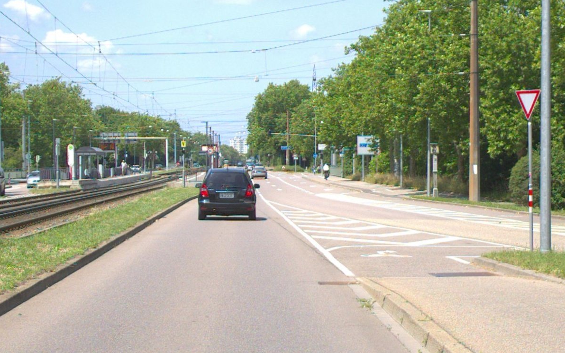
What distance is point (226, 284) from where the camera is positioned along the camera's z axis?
20.9 meters

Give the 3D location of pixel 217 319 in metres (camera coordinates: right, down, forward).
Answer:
(-0.65, 1.42, 16.18)

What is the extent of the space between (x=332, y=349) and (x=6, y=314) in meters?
3.89

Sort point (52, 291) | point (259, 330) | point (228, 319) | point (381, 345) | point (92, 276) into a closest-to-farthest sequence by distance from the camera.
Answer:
point (381, 345) → point (259, 330) → point (228, 319) → point (52, 291) → point (92, 276)

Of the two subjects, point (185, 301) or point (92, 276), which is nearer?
point (185, 301)

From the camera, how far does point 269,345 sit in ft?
45.2

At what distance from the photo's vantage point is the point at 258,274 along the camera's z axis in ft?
75.1

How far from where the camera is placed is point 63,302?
1796 cm

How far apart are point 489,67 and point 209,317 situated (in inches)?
2433

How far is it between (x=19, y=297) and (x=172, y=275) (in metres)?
5.86

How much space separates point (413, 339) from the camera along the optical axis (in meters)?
14.6

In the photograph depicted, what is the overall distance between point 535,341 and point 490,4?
6518 cm

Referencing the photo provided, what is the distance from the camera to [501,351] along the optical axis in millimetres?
12162

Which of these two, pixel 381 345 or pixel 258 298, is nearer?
pixel 381 345

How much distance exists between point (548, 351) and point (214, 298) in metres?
7.47

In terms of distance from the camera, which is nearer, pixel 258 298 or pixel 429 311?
pixel 429 311

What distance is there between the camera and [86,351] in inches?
519

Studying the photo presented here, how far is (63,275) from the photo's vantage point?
20.8 meters

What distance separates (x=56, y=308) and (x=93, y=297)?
4.89 feet

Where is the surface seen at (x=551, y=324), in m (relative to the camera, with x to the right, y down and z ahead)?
(2.30, 1.25, 13.89)

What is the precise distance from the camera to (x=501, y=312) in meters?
15.1

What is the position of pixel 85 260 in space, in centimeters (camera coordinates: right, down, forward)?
(-290, 123, 2391)

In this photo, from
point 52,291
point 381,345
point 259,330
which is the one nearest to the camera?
point 381,345
